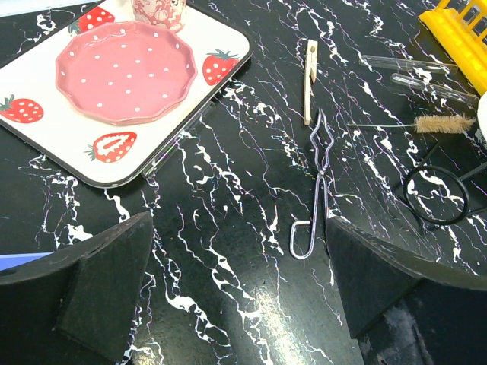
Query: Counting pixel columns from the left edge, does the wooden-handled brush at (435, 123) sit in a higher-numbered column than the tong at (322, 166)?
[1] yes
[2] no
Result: 1
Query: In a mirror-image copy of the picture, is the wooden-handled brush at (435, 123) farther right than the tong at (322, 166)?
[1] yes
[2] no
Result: 2
